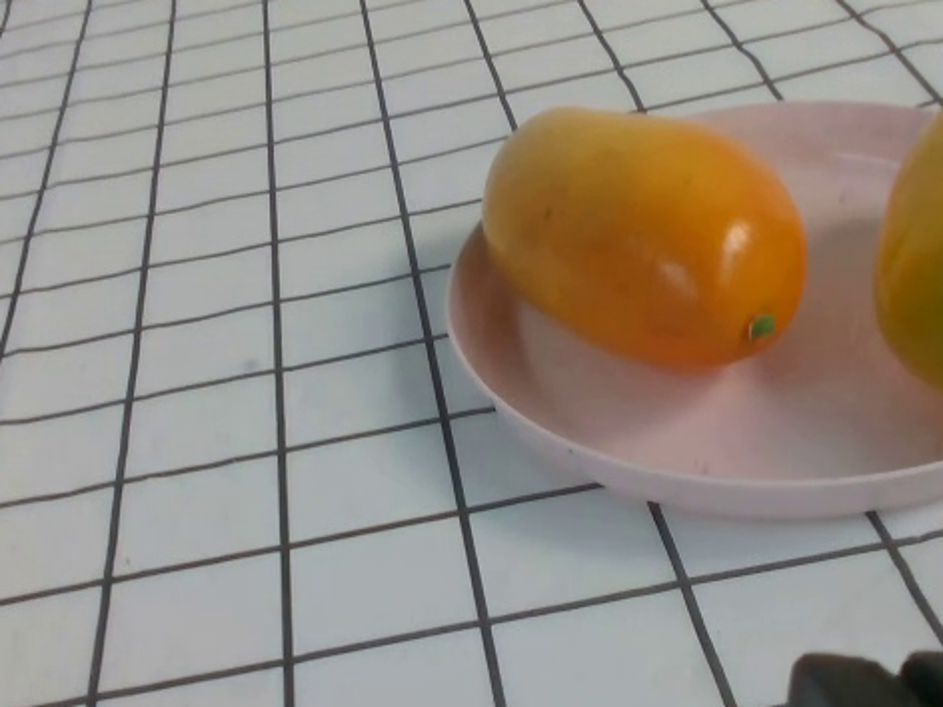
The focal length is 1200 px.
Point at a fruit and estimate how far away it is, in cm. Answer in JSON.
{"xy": [634, 224], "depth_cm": 29.8}
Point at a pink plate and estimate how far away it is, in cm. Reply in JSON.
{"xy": [816, 428], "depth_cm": 30.5}
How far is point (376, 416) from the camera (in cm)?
34.3
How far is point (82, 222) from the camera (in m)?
0.46
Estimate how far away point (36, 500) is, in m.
0.34
